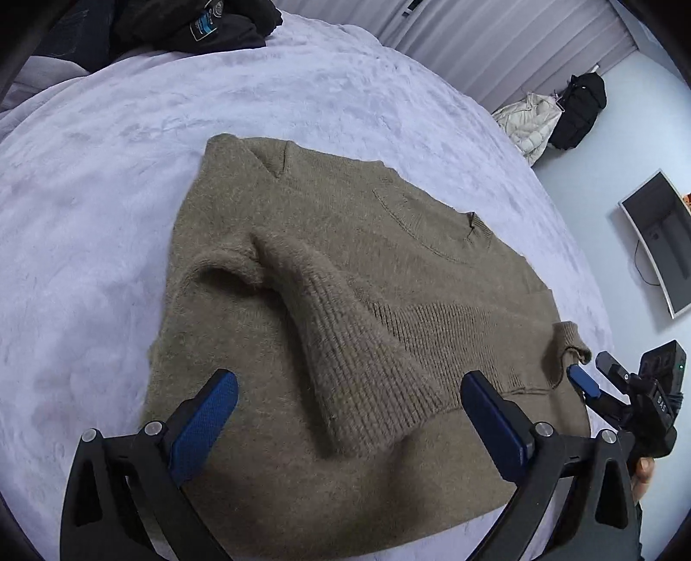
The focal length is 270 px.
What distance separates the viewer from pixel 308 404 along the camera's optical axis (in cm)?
11.9

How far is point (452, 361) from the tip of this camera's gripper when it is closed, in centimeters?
8.5

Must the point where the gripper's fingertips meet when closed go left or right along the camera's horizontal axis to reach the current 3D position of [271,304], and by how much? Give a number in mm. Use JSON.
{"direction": "left", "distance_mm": 39}

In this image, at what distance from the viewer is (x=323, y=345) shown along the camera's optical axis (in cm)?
11.6

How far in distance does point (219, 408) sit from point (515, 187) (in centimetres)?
63.5

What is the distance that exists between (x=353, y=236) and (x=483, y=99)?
1.97m

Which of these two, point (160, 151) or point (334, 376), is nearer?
point (334, 376)

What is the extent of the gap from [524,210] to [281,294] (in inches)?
20.34

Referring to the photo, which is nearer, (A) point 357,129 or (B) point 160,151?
(B) point 160,151

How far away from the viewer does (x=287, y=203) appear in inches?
6.74

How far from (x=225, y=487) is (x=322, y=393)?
0.07m

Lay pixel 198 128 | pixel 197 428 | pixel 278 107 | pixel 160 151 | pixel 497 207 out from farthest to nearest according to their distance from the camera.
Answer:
pixel 497 207 > pixel 278 107 > pixel 198 128 > pixel 160 151 > pixel 197 428

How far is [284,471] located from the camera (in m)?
0.10

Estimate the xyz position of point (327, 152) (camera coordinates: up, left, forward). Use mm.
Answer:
(138, 20, 232)

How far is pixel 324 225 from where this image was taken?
0.18m

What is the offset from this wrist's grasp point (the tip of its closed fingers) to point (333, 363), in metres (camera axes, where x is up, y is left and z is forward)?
(0.005, 0.006, -0.017)

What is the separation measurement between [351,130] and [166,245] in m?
0.24

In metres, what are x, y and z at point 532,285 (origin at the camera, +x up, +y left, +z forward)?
(0.013, -0.255, 0.305)

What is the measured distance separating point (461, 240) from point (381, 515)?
26.2cm

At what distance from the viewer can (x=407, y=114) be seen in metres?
0.39

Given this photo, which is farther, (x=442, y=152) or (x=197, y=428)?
(x=442, y=152)

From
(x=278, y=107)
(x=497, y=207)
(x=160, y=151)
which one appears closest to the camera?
(x=160, y=151)

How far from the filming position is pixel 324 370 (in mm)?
114

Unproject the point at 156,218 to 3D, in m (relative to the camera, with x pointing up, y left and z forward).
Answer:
(0.049, 0.121, 0.132)

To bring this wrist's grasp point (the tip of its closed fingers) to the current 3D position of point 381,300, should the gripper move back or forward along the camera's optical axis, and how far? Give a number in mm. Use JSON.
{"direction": "forward", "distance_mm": 38}

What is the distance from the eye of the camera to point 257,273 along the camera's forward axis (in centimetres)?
12.7

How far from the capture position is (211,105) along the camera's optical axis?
0.20 metres
